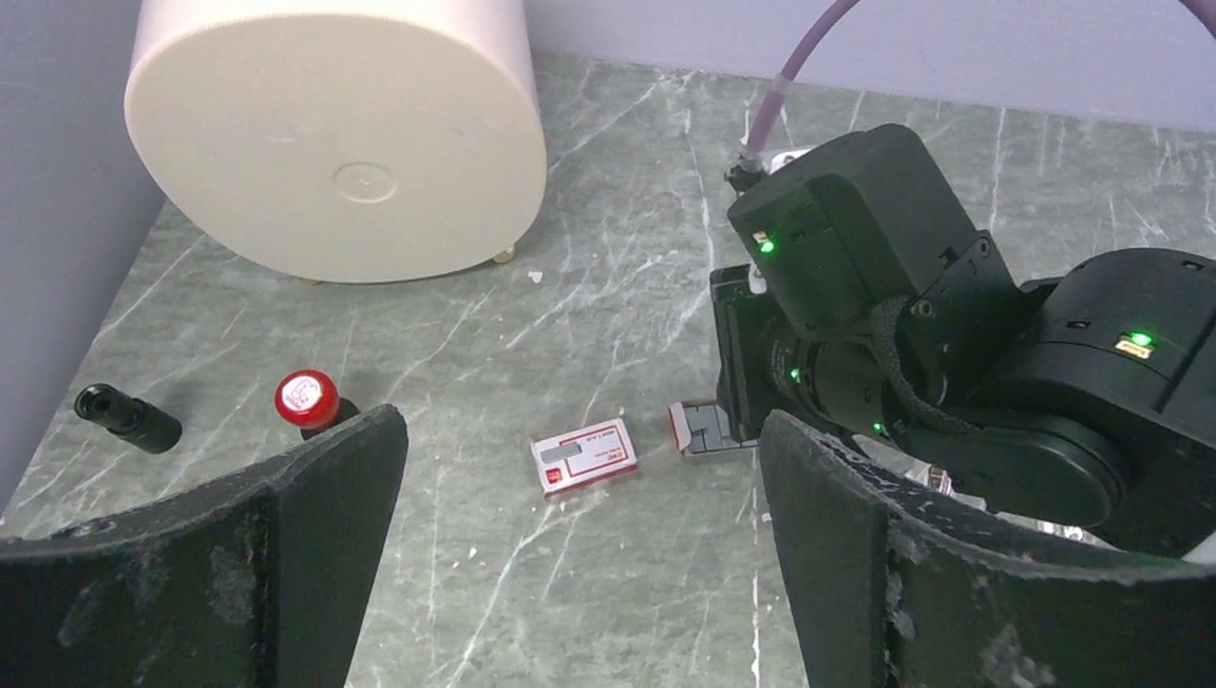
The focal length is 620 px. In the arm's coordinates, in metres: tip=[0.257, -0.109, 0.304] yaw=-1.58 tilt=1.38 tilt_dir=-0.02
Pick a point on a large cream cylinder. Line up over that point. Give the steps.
Large cream cylinder: pixel (336, 115)
Going straight down, the gripper lands at: (556, 585)
Gap right in the picture ≈ -0.134 m
Gap up in the picture ≈ 0.210 m
Picture right, in the arm's axes = (cos(yaw), sin(yaw)) = (cos(-1.58), sin(-1.58)) = (-0.009, -1.000)
Picture up, in the arm's axes = (-sin(yaw), cos(yaw)) = (1.000, -0.009)
Move = gap right * picture right + gap up * picture up = -0.134 * (-0.009, -1.000) + 0.210 * (1.000, -0.009) = (0.211, 0.132) m
New position = tip + move = (0.257, -0.109) + (0.211, 0.132) = (0.468, 0.023) m
Length of the move = sqrt(0.211^2 + 0.132^2) = 0.249 m
Already lined up (within 0.02 m)? 0.249 >= 0.02, so no
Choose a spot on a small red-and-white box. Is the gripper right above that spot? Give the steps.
Small red-and-white box: pixel (588, 455)
Going straight down, the gripper lands at: (556, 585)
Gap right in the picture ≈ 0.017 m
Gap up in the picture ≈ 0.084 m
Picture right, in the arm's axes = (cos(yaw), sin(yaw)) = (cos(-1.58), sin(-1.58)) = (-0.009, -1.000)
Picture up, in the arm's axes = (-sin(yaw), cos(yaw)) = (1.000, -0.009)
Move = gap right * picture right + gap up * picture up = 0.017 * (-0.009, -1.000) + 0.084 * (1.000, -0.009) = (0.084, -0.018) m
New position = tip + move = (0.257, -0.109) + (0.084, -0.018) = (0.341, -0.127) m
Length of the move = sqrt(0.084^2 + (-0.018)^2) = 0.086 m
Lined up (within 0.02 m)? 0.086 >= 0.02, so no
